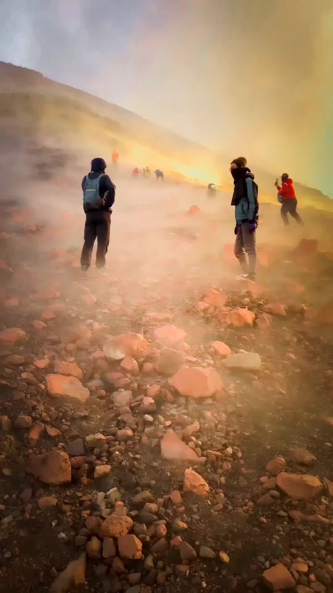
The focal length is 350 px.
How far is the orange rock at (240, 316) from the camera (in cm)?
385.4
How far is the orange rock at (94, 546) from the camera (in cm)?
165.1
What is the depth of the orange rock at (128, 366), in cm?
304.5
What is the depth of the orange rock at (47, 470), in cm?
201.4
